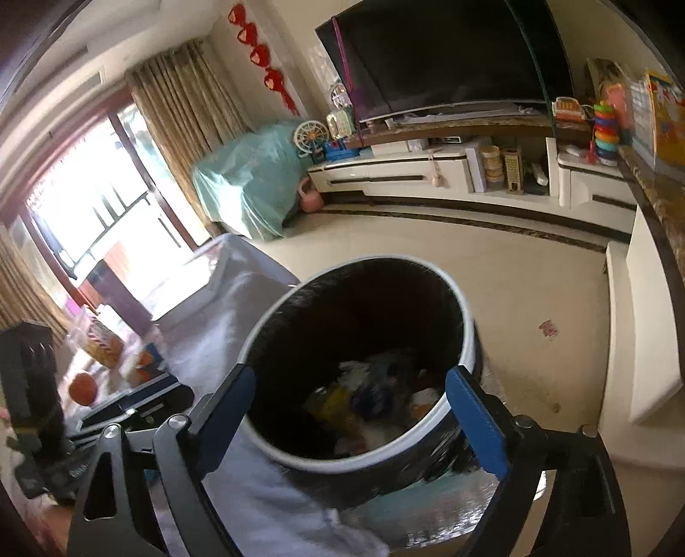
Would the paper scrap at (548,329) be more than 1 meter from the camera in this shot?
no
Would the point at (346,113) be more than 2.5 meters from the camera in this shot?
no
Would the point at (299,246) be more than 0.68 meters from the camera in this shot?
yes
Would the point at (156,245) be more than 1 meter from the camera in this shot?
yes
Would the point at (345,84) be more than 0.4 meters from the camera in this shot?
yes
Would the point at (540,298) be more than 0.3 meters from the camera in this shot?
yes
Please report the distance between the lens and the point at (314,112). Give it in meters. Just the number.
1.55
